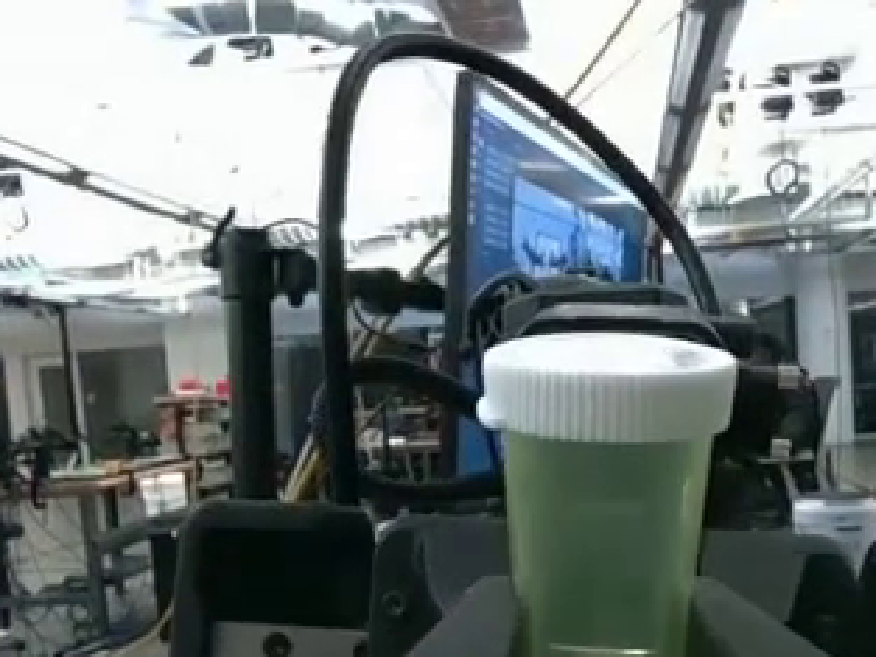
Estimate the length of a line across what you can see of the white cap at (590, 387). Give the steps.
Actual span ~ 2.4 cm
Endpoints: (485, 387), (734, 387)
Span in the image = 734 - 485 = 249 px
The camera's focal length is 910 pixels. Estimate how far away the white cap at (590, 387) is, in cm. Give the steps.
Depth = focal length * actual span / span in the image = 910 * 2.4 / 249 = 8.8 cm
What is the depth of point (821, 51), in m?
4.41
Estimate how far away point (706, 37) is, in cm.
339.5
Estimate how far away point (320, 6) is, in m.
3.52
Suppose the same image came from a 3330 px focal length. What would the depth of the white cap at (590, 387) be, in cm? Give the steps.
Depth = focal length * actual span / span in the image = 3330 * 2.4 / 249 = 32.1 cm
